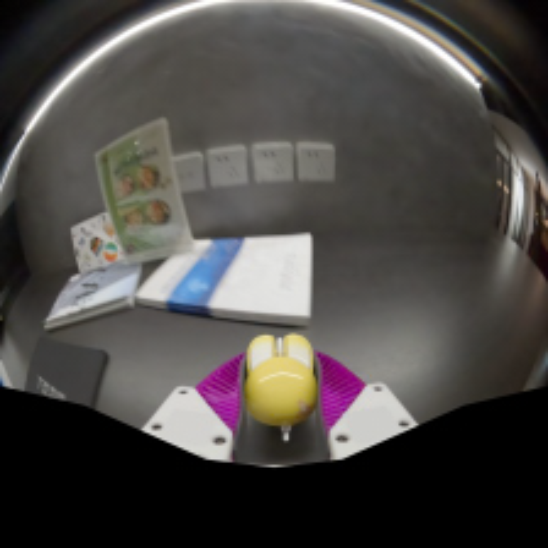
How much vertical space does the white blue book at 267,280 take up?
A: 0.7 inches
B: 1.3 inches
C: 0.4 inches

B: 1.3 inches

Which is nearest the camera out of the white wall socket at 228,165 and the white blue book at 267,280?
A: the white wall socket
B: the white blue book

B: the white blue book

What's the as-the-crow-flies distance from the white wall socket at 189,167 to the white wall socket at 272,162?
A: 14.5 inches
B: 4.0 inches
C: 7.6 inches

C: 7.6 inches

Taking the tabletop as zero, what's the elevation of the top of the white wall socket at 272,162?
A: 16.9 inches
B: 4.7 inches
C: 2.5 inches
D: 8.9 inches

D: 8.9 inches

